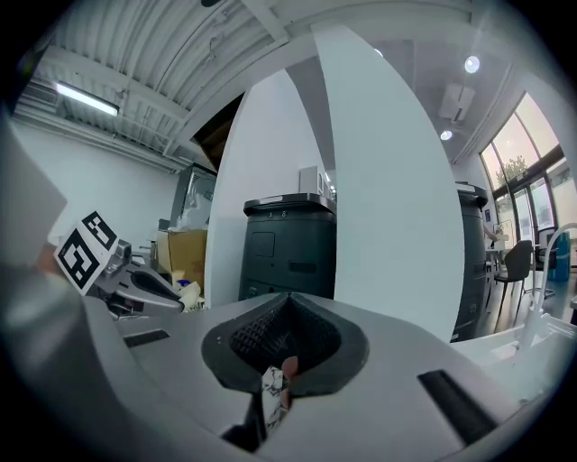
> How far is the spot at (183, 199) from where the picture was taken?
Approximately 1359 mm
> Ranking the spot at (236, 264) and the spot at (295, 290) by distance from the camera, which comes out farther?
The spot at (236, 264)
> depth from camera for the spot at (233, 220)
Approximately 926 mm
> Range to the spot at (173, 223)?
Approximately 1416 mm
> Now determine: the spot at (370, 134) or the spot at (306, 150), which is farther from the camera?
The spot at (306, 150)
